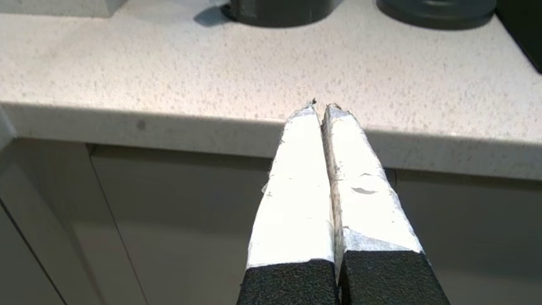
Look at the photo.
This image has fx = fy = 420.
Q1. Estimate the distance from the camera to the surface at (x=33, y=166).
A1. That's 42.5 cm.

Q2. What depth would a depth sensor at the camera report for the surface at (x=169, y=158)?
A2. I'd estimate 39.7 cm.

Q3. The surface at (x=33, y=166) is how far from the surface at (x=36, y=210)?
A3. Around 5.5 cm.

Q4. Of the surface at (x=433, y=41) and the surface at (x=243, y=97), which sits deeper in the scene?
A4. The surface at (x=433, y=41) is the more distant one.

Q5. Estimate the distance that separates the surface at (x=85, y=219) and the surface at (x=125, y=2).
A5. roughly 27.3 cm

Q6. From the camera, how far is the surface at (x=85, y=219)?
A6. 48.3 cm.

